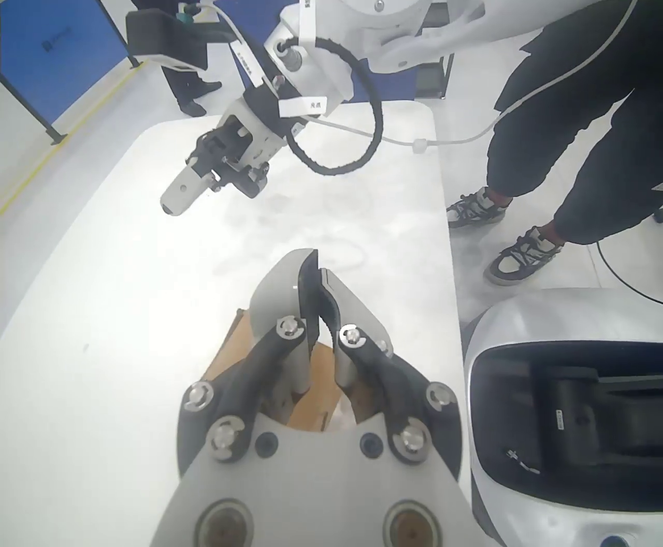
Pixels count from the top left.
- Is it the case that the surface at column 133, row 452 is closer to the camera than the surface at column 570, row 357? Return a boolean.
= true
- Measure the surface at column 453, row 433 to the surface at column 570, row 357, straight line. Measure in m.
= 0.698
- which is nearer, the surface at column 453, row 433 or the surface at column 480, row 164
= surface at column 453, row 433
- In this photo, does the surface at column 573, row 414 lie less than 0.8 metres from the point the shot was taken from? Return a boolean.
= true
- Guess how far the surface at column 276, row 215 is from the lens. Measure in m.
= 0.337
